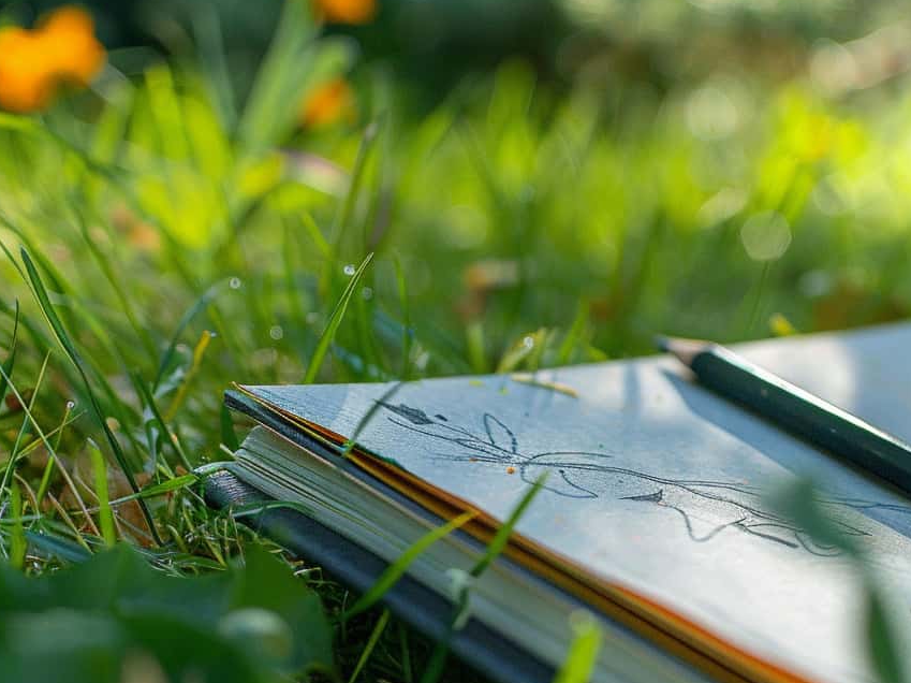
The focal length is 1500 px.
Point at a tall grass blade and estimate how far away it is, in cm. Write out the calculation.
Location: (79, 369)
Endpoints: (23, 248), (151, 520)
Apparent span = √((151 - 23)² + (520 - 248)²) = 301 px
Physical span ≈ 6.0 cm
Depth = focal length × physical span / apparent span = 1500 × 6.0 / 301 = 29.9 cm
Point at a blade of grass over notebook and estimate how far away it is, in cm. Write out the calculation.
Location: (336, 320)
Endpoints: (305, 382), (368, 252)
Apparent span = √((368 - 305)² + (382 - 252)²) = 144 px
Physical span ≈ 2.9 cm
Depth = focal length × physical span / apparent span = 1500 × 2.9 / 144 = 30.2 cm
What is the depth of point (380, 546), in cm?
26.3
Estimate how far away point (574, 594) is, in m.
0.240
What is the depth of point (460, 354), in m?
0.408
